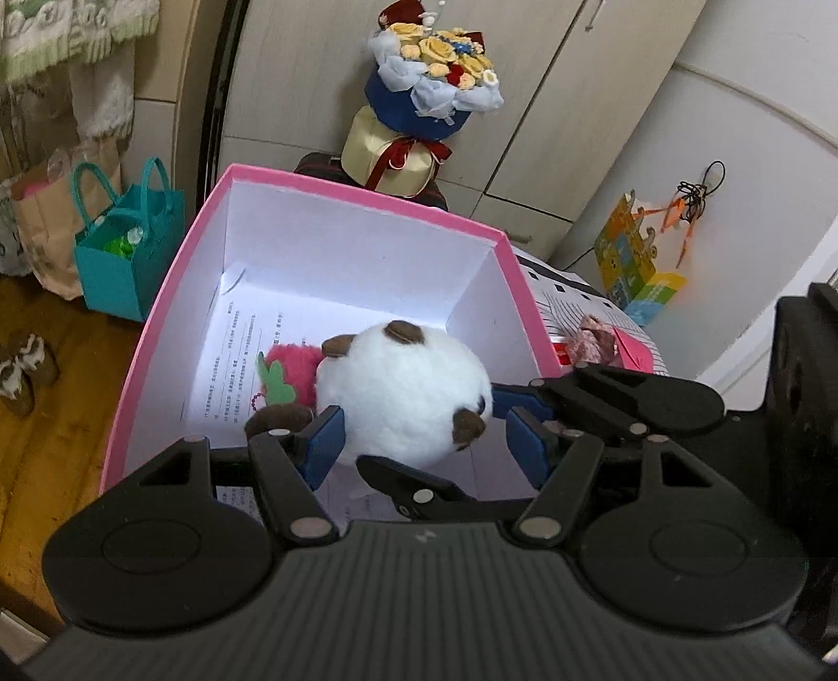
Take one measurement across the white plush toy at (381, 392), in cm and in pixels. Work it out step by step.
Physical size ≈ 8.0 cm
Endpoints: (315, 388), (492, 399)
Size in the image = √((492 - 315)² + (399 - 388)²) = 177 px
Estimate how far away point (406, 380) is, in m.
0.151
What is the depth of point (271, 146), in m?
0.826
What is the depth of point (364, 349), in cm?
16.1
